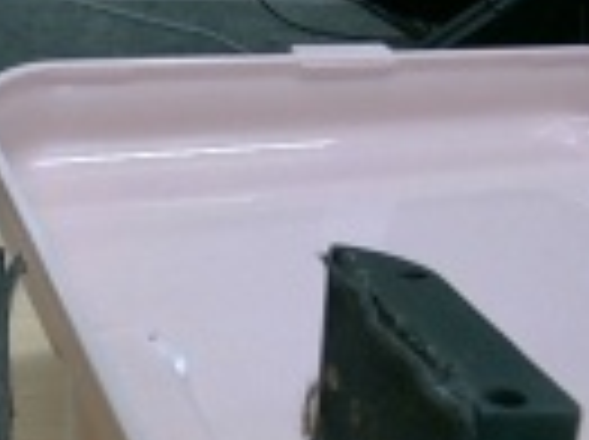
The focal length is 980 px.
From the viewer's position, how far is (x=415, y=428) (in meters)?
0.08

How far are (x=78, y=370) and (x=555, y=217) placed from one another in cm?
15.0

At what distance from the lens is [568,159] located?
0.29 m

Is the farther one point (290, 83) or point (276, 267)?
point (290, 83)

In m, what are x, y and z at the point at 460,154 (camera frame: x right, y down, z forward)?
(0.043, -0.017, 0.279)

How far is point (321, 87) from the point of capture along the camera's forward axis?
0.850ft

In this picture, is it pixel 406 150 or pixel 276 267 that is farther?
pixel 406 150

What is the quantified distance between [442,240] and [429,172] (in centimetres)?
2.6

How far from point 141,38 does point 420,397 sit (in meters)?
1.50

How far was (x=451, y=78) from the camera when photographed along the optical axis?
282 mm

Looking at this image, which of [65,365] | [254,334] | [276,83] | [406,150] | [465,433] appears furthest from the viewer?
[406,150]

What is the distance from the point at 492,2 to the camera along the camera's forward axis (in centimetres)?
138.6

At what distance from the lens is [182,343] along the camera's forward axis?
188 mm

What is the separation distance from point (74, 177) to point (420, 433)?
153mm

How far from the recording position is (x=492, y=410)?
0.246ft

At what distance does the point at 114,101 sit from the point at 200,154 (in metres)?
0.03

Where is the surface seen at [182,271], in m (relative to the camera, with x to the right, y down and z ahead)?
(-0.024, 0.011, 0.205)

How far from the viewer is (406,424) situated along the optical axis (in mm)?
84

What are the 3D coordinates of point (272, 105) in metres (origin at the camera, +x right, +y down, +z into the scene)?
(-0.007, -0.029, 0.252)

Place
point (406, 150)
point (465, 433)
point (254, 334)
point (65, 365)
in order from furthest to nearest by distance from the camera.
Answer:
1. point (406, 150)
2. point (254, 334)
3. point (65, 365)
4. point (465, 433)

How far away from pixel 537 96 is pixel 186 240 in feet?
0.43

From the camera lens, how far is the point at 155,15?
1.58m

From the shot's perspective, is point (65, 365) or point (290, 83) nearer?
point (65, 365)
